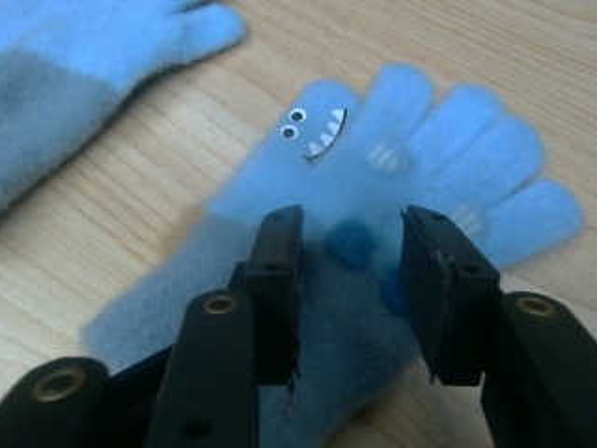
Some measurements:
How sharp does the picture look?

It looks a bit soft and grainy, with slightly blurred details.

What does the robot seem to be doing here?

Picking up a glove

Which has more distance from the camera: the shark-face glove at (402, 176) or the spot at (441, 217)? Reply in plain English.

The shark-face glove at (402, 176) lies farther out.

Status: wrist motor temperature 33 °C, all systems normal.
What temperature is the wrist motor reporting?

33 °C

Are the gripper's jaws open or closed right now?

Open

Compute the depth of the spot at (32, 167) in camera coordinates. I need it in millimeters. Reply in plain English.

Its depth is about 119 mm.

